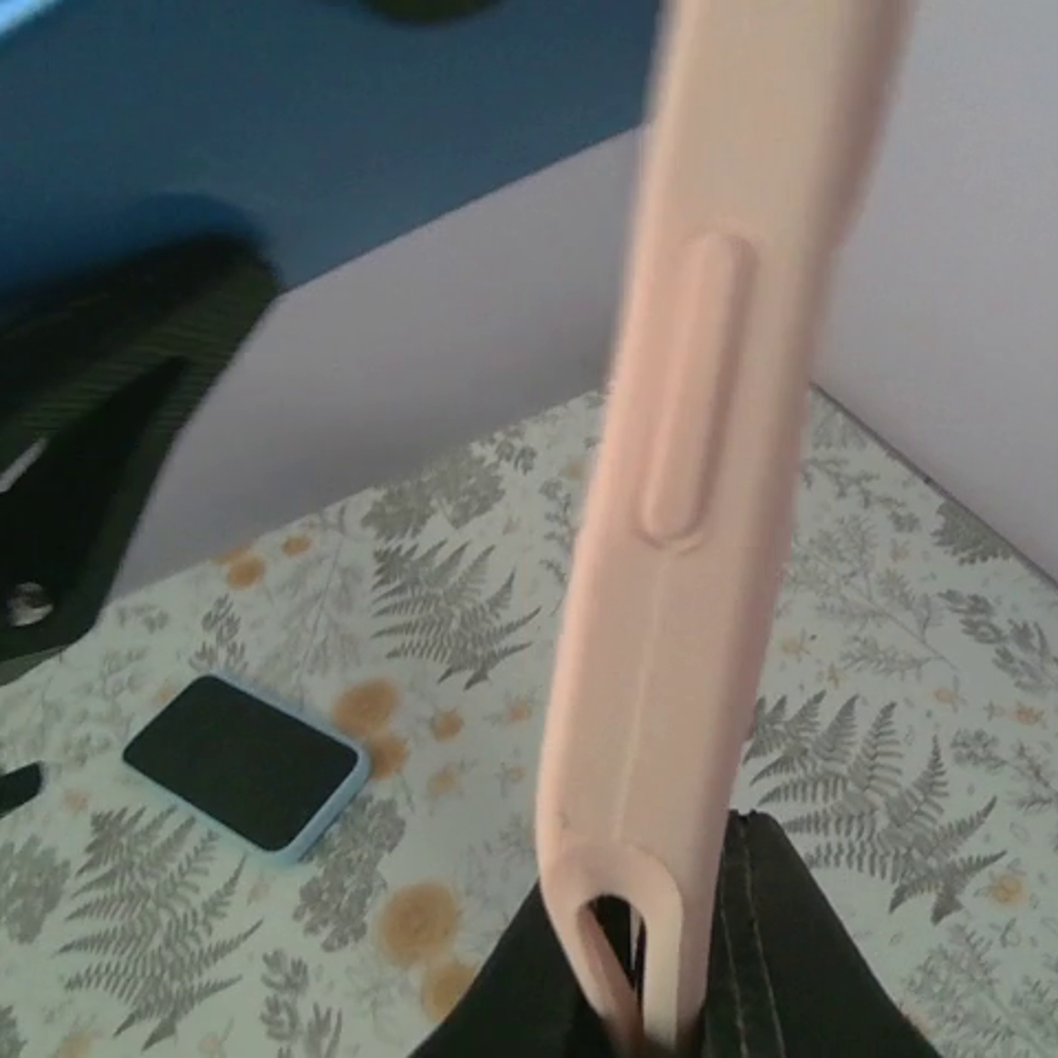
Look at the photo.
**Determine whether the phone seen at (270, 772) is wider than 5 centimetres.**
yep

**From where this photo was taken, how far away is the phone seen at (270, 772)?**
52.4 centimetres

